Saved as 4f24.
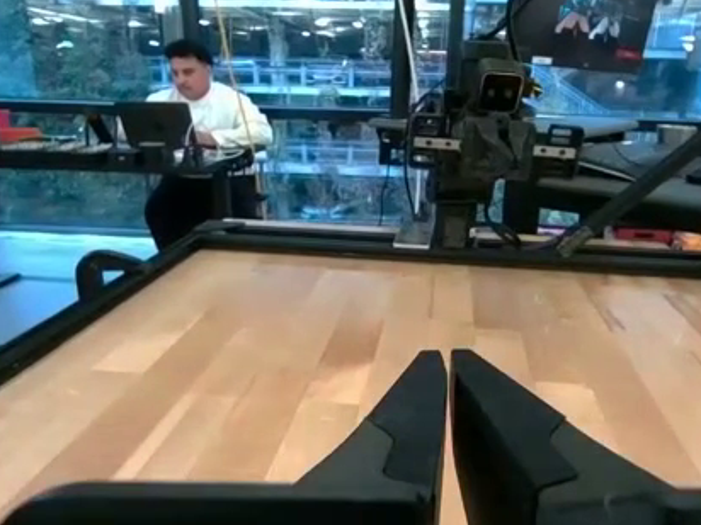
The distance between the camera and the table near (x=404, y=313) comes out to 608 millimetres.
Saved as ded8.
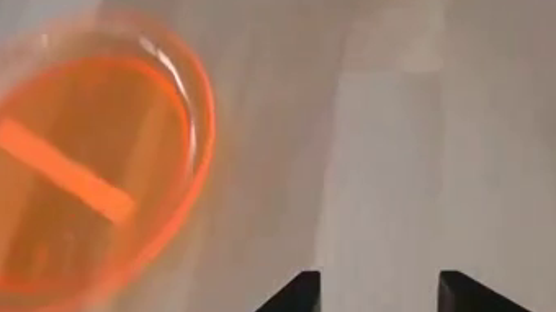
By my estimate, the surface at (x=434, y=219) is 206 millimetres from the camera.
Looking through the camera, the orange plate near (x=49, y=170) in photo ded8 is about 269 millimetres away.
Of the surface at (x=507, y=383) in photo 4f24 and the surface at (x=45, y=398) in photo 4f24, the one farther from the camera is the surface at (x=45, y=398) in photo 4f24.
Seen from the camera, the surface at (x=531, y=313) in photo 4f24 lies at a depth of 609 millimetres.
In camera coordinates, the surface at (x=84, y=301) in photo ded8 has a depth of 229 millimetres.
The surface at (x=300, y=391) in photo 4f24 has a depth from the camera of 454 millimetres.
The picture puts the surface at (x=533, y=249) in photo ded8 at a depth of 190 millimetres.
